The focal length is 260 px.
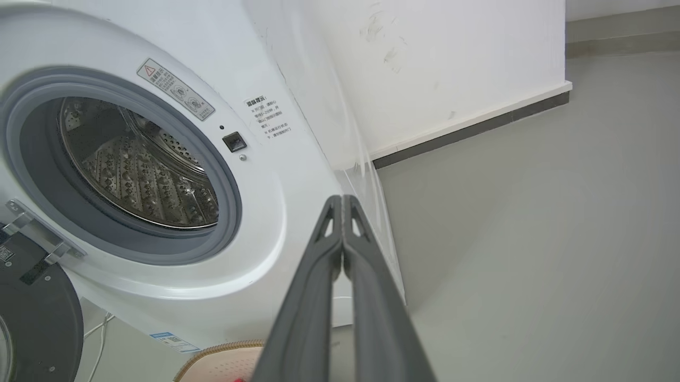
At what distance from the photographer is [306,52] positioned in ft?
1.411

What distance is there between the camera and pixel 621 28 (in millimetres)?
985

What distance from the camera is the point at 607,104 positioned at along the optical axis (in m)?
0.785

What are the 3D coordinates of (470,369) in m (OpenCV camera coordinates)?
(0.229, 0.316, 0.442)

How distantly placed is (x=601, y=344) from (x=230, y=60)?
65.2cm

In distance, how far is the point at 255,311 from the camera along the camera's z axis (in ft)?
1.780

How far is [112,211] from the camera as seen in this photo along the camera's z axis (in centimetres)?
50.3

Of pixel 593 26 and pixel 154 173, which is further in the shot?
pixel 593 26

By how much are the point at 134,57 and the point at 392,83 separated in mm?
745

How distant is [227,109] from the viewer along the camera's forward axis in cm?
30.8

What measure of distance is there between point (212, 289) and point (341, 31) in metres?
0.771

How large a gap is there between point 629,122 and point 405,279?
2.517 feet

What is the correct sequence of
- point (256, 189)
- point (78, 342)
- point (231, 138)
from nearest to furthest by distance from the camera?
1. point (231, 138)
2. point (256, 189)
3. point (78, 342)

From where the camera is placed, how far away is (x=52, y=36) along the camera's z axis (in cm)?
25.9

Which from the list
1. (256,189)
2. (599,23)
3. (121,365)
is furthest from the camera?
(599,23)

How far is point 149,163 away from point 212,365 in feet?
1.861

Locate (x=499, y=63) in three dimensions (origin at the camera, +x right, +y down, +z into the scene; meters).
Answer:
(0.511, -0.391, 0.822)

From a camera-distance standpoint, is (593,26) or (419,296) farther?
(593,26)

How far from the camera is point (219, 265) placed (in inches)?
19.08

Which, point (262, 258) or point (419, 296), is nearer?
point (262, 258)

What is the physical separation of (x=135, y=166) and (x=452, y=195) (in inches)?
35.42

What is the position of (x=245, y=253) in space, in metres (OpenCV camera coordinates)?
(-0.164, 0.117, 0.464)

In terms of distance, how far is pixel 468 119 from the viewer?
3.026 feet
